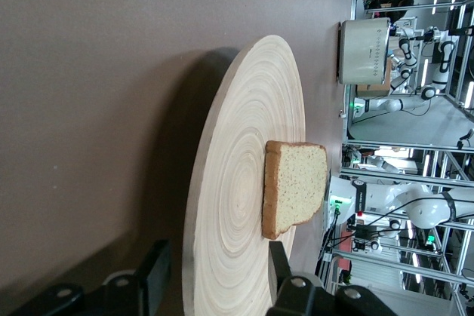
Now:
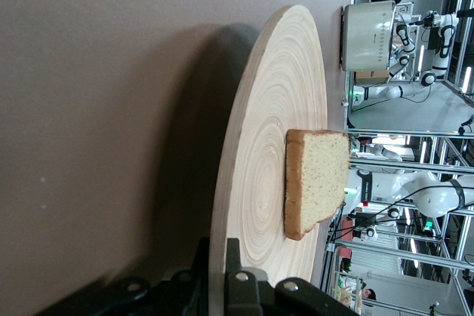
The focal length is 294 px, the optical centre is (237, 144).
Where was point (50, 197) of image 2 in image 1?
[59, 180]
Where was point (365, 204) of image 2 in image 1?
[359, 214]
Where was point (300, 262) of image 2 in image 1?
hidden
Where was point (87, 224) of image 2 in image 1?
[85, 203]
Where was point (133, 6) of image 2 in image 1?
[128, 39]
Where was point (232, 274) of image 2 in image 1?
on the gripper
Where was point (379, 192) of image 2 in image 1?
[372, 203]
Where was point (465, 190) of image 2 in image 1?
[456, 202]
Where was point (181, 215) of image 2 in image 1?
[164, 205]
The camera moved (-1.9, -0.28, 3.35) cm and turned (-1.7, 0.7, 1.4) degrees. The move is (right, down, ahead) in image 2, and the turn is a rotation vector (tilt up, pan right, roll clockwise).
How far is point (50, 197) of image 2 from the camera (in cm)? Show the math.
In image 1: (59, 180)
Lens distortion: small
Without the rotation = (59, 180) rotated by (1.7, -0.7, -1.4) degrees = (56, 176)
Disparity in y = 176 − 197 = -21 px
Pixels from centre = 176 − 144 = 32 px
Depth = (focal length × move down − pixels from centre × move ahead) / disparity = (294 × (-0.28) − 32 × 3.35) / (-21) = (-82.32 − 107.2) / (-21) = -189.52 / (-21) = 9.0 cm
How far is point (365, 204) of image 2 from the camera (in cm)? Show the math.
In image 1: (359, 214)
Lens distortion: small
Without the rotation = (359, 214) rotated by (1.7, -0.7, -1.4) degrees = (356, 202)
Disparity in x = 356 − 365 = -9 px, too small to triangulate
Estimated depth ≈ 113.6 cm
